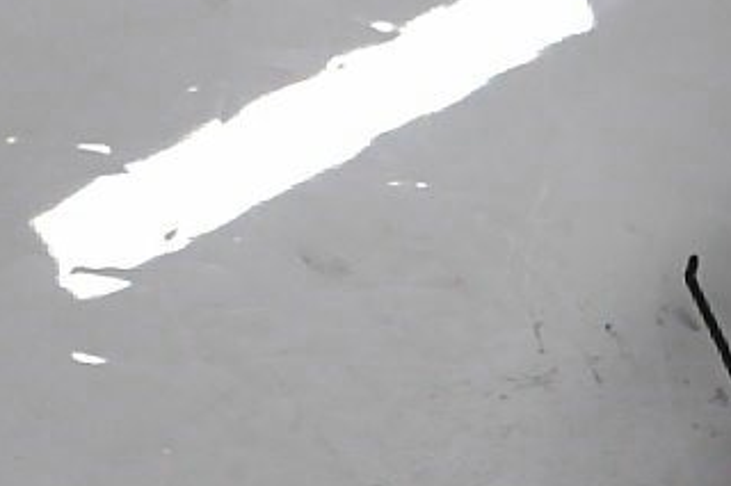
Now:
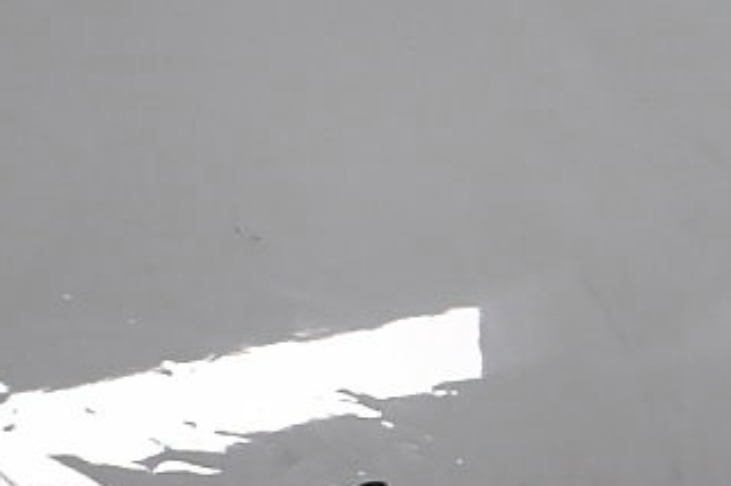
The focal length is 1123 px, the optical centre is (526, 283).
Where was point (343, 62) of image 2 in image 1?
out of view
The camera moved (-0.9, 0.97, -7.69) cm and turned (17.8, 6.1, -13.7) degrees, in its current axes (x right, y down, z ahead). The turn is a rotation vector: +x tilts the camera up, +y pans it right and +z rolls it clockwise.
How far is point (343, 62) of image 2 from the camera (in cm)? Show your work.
Same point in image 1: out of view, so can't triangulate
Estimated depth ≈ 40.1 cm
